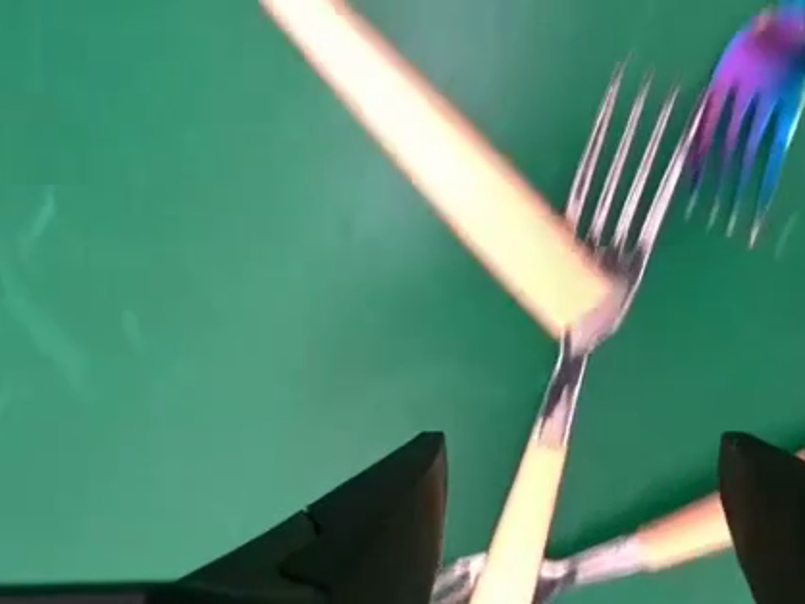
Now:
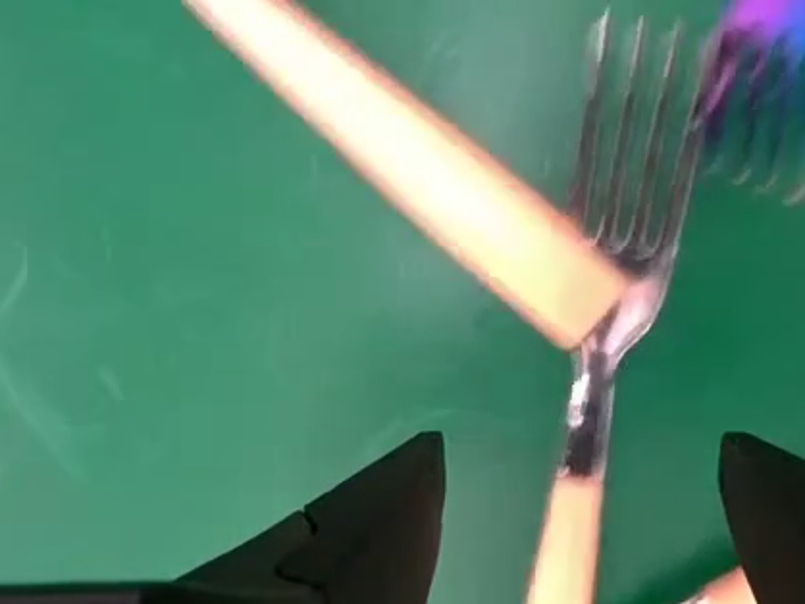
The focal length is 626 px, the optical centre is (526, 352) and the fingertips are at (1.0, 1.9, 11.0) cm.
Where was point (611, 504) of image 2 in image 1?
[570, 465]
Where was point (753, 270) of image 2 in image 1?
[707, 285]
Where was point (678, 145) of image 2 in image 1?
[659, 180]
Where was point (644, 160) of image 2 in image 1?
[630, 190]
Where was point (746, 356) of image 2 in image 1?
[693, 350]
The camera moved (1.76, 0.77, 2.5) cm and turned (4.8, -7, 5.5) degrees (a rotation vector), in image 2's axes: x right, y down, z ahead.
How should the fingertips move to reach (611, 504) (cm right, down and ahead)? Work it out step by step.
In image 1: (570, 465)
Lens distortion: small
Without the rotation = (570, 465) rotated by (-4.8, 7, -5.5) degrees = (663, 514)
Disparity in x = 663 - 611 = 52 px
Pixels from centre = 663 - 526 = 137 px
Depth = (focal length * move right - pixels from centre * move ahead) / disparity = (626 * 1.76 - 137 * 2.5) / 52 = (1101.76 - 342.5) / 52 = 759.26 / 52 = 14.6 cm
Right of the camera = (x - centre x) * depth / focal length = (611 - 526) * 14.6 / 626 = 2.0 cm
Down from the camera = (y - centre y) * depth / focal length = (504 - 352) * 14.6 / 626 = 3.5 cm
Offset = (right, down, depth) - fingertips = (2.0, 3.5, 14.6) - (1.0, 1.9, 11.0) = (1.0, 1.6, 3.6) cm
Is that point where the fingertips would close? no
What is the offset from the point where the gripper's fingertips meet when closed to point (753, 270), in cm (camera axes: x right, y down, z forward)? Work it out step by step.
In image 1: (707, 285)
Lens distortion: small
Without the rotation = (707, 285) rotated by (-4.8, 7, -5.5) degrees = (787, 315)
Disparity in y = 315 - 270 = 45 px
Pixels from centre = 315 - 352 = -37 px
Depth = (focal length * move down - pixels from centre * move ahead) / disparity = (626 * 0.77 - (-37) * 2.5) / 45 = (482.02 - (-92.5)) / 45 = 574.52 / 45 = 12.8 cm
Right of the camera = (x - centre x) * depth / focal length = (753 - 526) * 12.8 / 626 = 4.6 cm
Down from the camera = (y - centre y) * depth / focal length = (270 - 352) * 12.8 / 626 = -1.7 cm
Offset = (right, down, depth) - fingertips = (4.6, -1.7, 12.8) - (1.0, 1.9, 11.0) = (3.6, -3.6, 1.8) cm
Is that point where the fingertips would close? no
